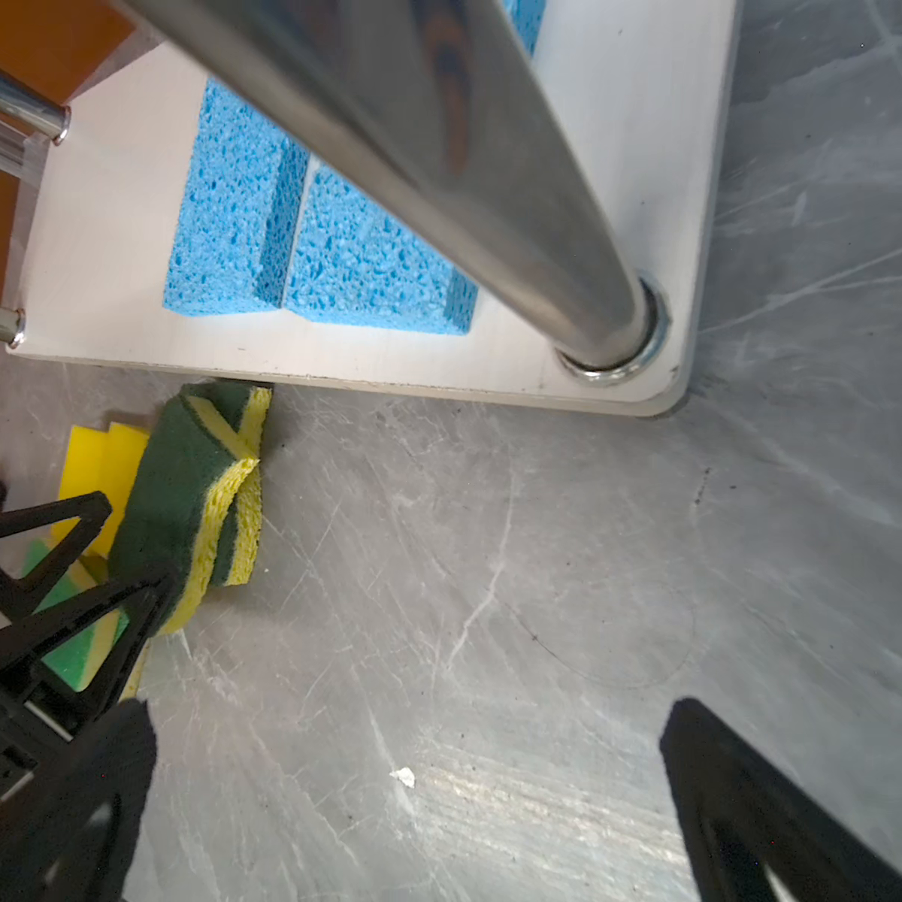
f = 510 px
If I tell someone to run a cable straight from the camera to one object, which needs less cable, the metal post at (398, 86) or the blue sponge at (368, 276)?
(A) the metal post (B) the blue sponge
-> A
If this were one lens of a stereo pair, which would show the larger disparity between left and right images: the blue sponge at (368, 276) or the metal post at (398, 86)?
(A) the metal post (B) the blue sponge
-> A
